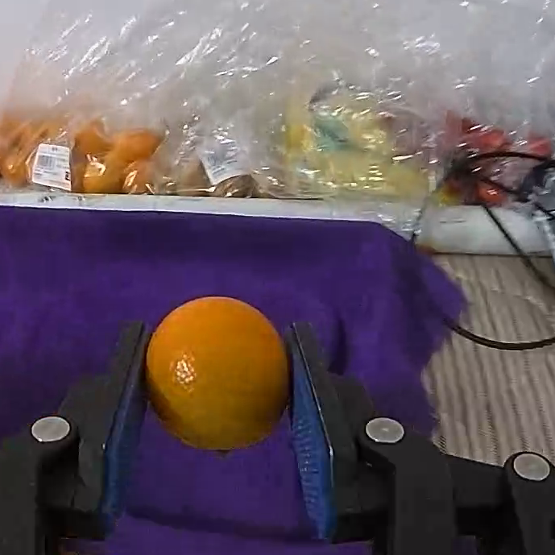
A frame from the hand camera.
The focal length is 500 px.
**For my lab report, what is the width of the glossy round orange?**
31 millimeters

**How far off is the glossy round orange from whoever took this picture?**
97 millimeters

